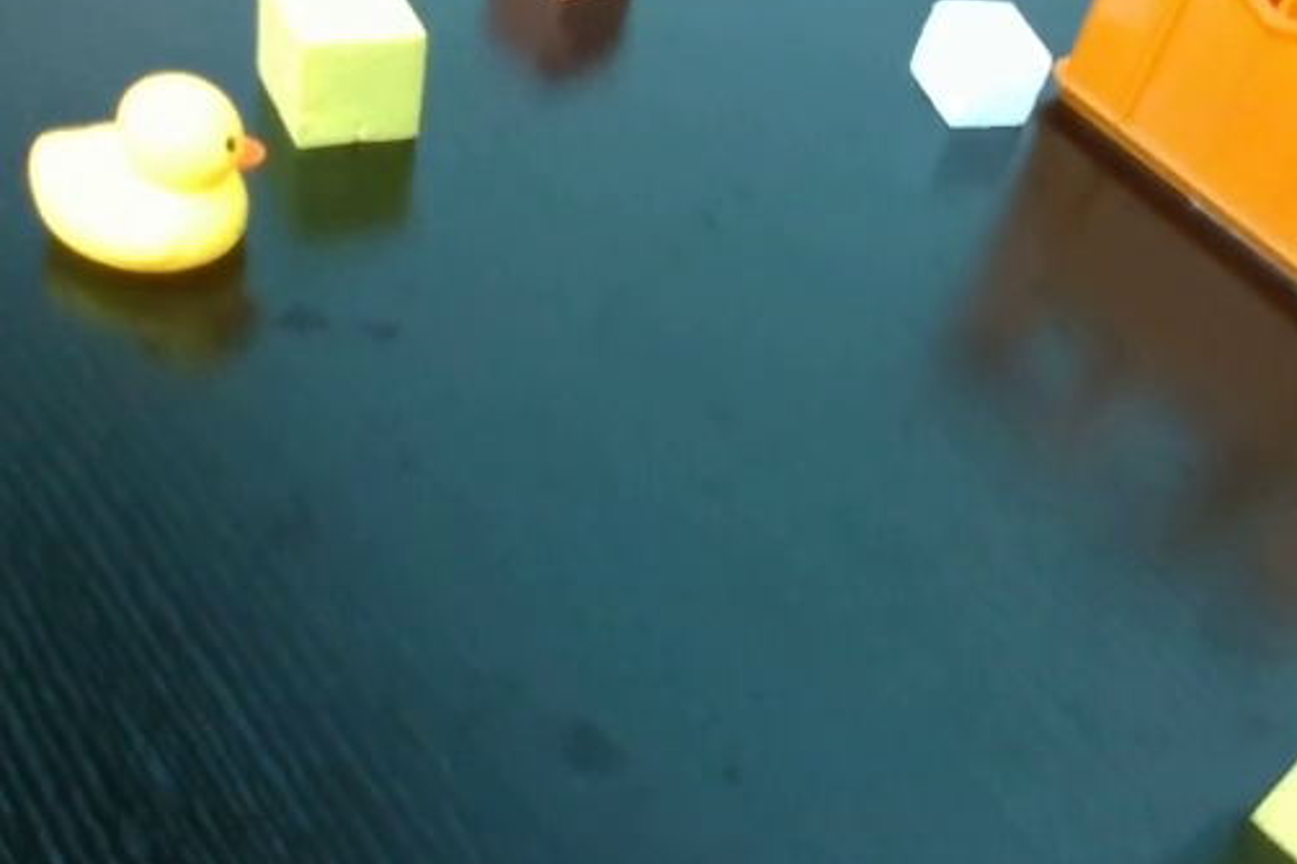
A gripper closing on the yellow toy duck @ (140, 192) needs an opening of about 5.0 cm.
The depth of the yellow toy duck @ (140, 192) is 37.5 cm.
